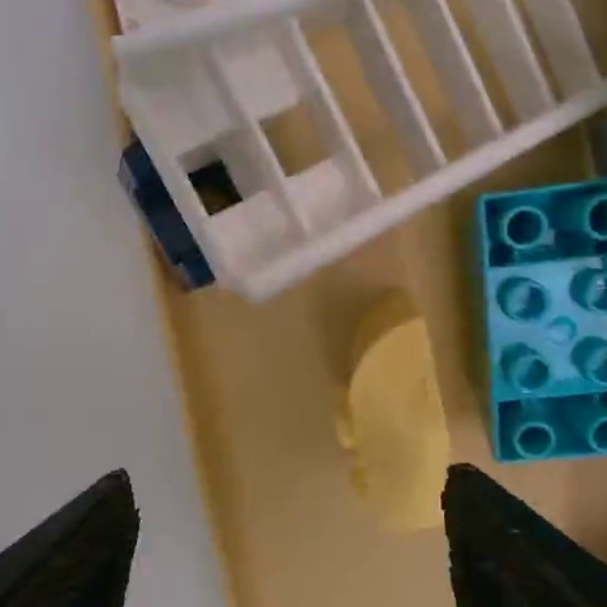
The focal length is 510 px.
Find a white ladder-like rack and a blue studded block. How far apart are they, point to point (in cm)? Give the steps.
White ladder-like rack: at (335, 192), depth ~ 9.3 cm
Blue studded block: at (560, 321), depth ~ 11.9 cm
Offset across the image ~ 6.0 cm
Depth offset = 11.9 - 9.3 = 2.6 cm
Total distance = sqrt(offset across the image**2 + depth offset**2) = sqrt(6.0**2 + 2.6**2) = 6.5 cm
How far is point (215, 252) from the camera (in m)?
0.087
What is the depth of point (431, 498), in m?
0.119
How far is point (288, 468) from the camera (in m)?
0.155
